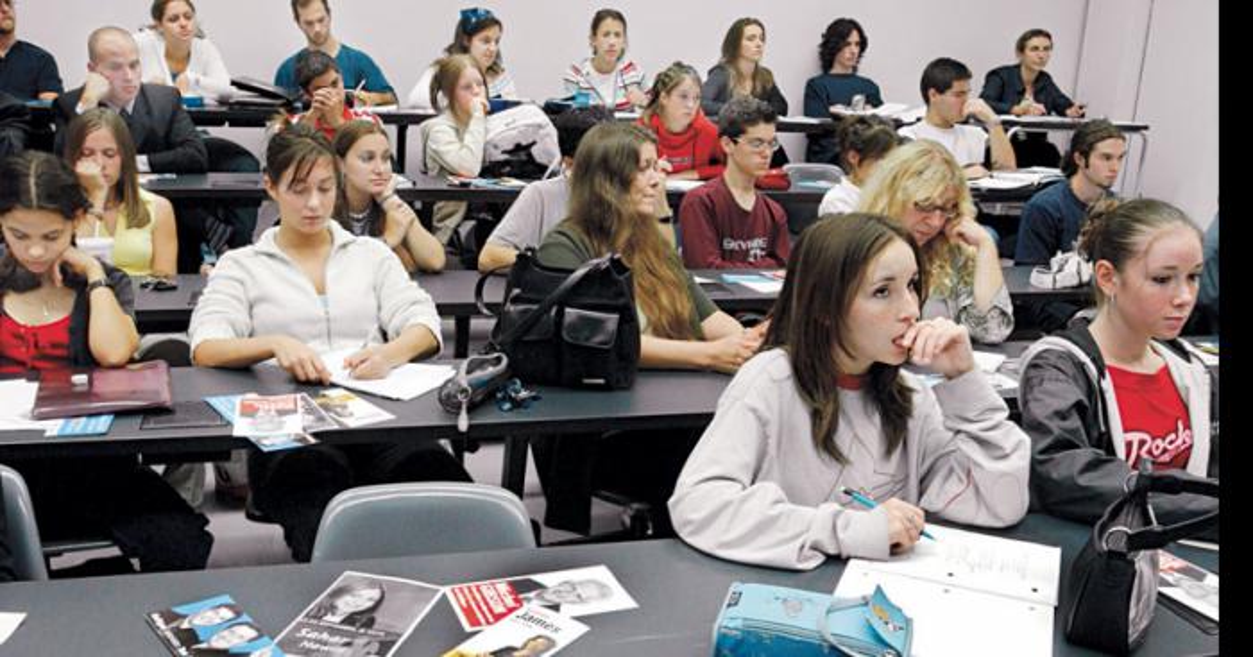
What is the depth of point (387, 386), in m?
2.75
